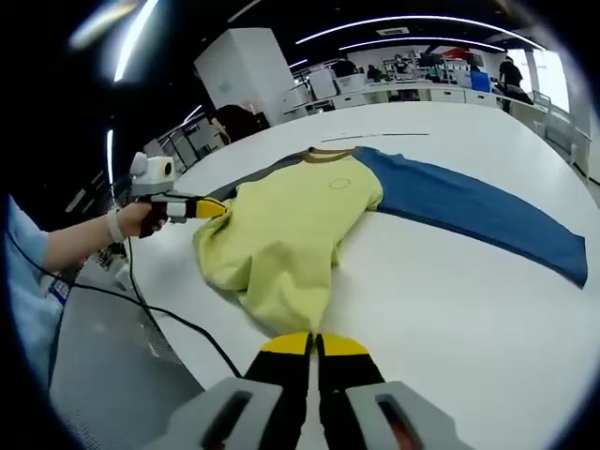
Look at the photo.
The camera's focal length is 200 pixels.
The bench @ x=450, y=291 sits 0.12 meters from the camera.
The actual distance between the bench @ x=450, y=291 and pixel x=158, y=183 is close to 0.40 meters.
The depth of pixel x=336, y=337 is 0.10 meters.
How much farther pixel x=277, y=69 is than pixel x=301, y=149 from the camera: 1.69 meters.
